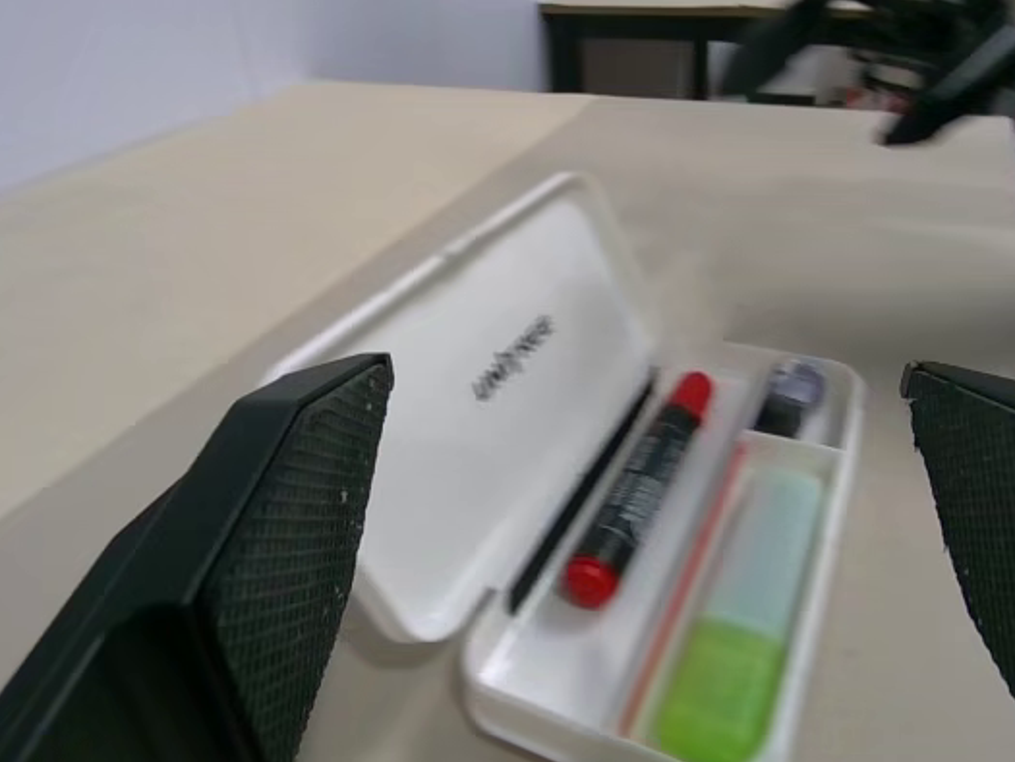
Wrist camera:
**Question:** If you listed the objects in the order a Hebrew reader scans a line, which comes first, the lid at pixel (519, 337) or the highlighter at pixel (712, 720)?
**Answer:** The highlighter

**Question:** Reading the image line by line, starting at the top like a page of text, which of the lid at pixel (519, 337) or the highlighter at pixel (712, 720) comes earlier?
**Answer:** The lid

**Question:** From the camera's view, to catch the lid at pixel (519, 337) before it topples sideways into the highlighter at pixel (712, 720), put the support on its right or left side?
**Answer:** Right

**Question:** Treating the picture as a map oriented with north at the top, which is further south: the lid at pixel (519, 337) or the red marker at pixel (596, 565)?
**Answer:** The red marker

